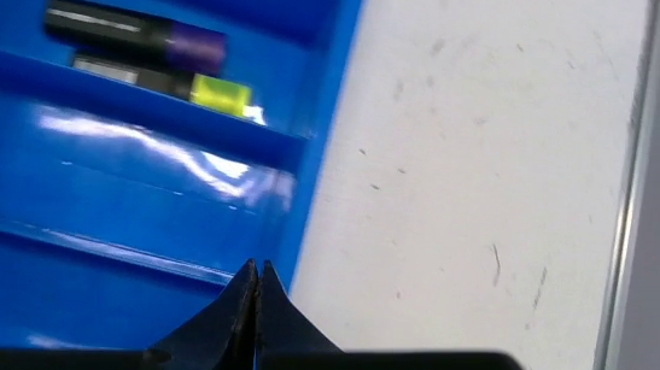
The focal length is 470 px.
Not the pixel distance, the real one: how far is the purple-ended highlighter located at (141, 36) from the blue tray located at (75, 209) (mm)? 108 mm.
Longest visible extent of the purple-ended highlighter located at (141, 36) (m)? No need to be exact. 0.10 m.
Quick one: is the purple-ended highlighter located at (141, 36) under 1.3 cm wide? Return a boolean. False
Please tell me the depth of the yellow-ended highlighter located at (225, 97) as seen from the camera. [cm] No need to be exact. 28 cm.
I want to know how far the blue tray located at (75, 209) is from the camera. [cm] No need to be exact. 28 cm.
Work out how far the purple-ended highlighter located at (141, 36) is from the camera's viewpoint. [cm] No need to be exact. 27 cm.
